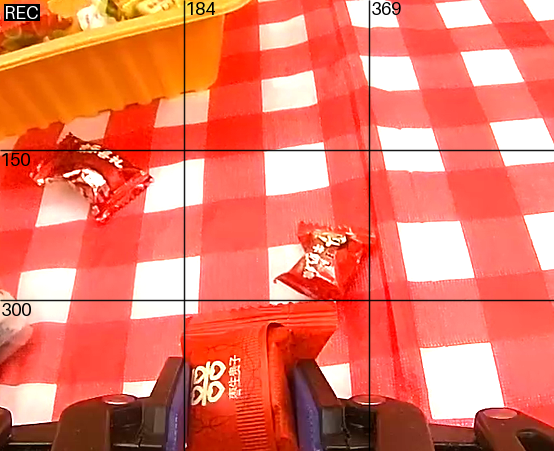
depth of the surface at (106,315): 239mm
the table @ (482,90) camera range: 287mm
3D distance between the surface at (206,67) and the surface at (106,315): 141mm
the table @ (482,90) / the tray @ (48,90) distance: 224mm
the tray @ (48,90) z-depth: 294mm
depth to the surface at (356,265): 227mm
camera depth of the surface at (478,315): 213mm
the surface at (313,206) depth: 258mm
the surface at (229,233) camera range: 256mm
